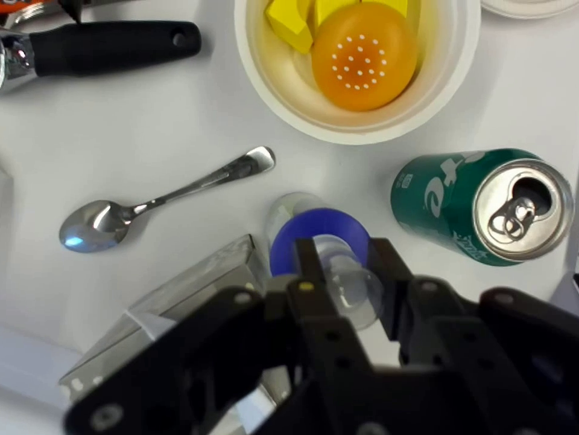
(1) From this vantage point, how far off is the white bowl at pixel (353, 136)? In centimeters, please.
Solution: About 28.9 cm.
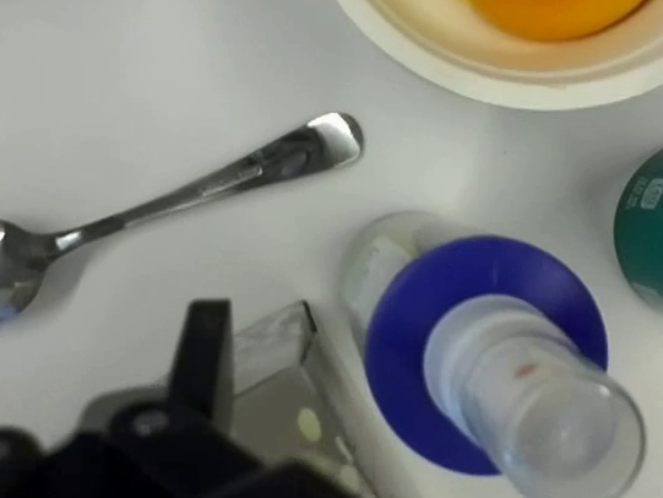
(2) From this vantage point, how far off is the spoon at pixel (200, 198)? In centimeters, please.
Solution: About 31.8 cm.
